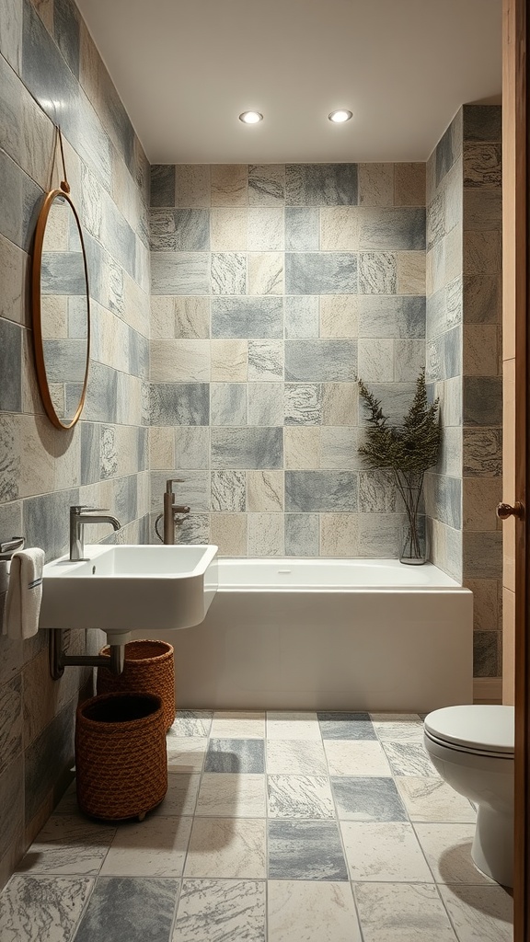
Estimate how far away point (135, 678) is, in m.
2.73
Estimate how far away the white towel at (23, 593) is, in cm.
184.1
